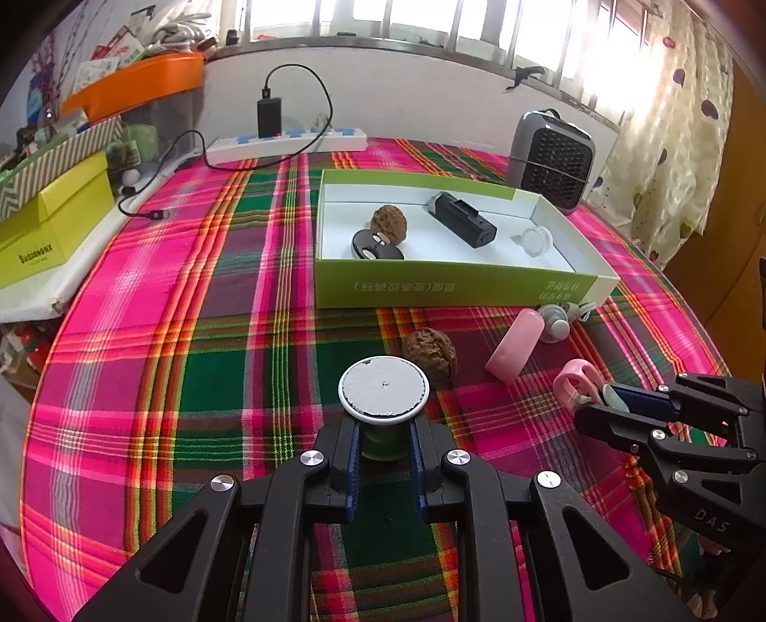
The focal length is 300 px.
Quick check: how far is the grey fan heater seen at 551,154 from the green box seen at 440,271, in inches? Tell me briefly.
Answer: Somewhere around 10.8 inches.
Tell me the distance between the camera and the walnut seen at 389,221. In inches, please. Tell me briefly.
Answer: 8.0 inches from the camera.
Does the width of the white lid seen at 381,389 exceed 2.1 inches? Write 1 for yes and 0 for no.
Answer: 0
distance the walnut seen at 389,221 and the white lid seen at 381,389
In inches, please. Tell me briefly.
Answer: The distance is about 5.4 inches.
